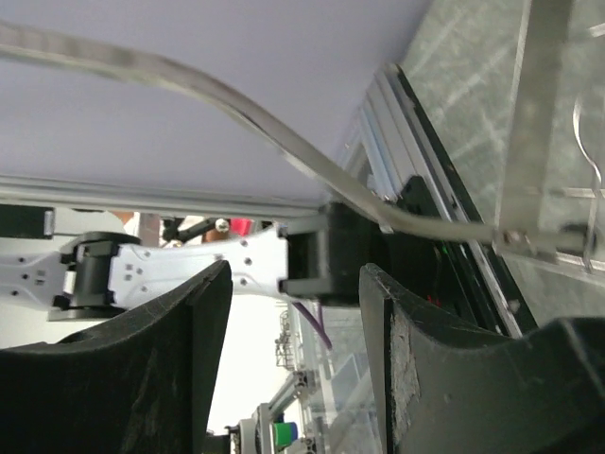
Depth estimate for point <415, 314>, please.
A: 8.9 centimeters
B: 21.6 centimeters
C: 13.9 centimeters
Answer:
A: 8.9 centimeters
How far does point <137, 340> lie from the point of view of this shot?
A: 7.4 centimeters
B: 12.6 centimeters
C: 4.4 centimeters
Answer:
A: 7.4 centimeters
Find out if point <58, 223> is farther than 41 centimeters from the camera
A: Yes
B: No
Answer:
A: Yes
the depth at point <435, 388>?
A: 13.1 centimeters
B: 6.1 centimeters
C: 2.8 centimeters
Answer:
B: 6.1 centimeters
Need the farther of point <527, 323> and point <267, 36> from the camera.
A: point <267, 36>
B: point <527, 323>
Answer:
A: point <267, 36>
